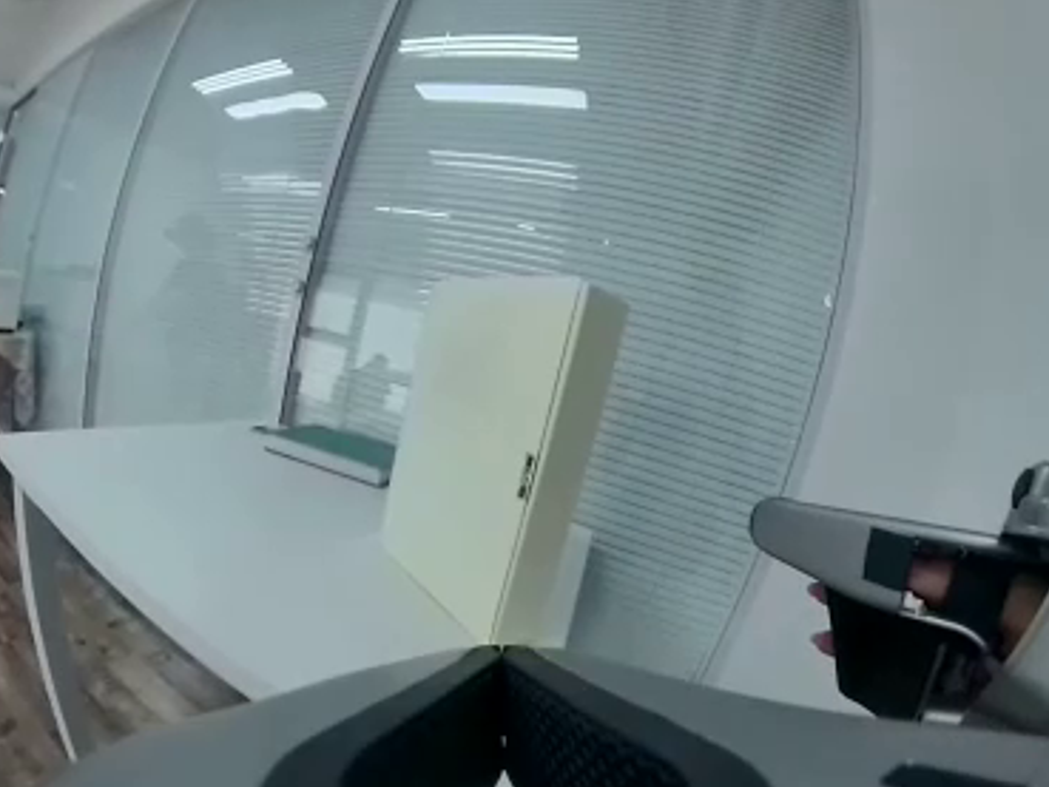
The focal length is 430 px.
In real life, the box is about thirty centimetres long.
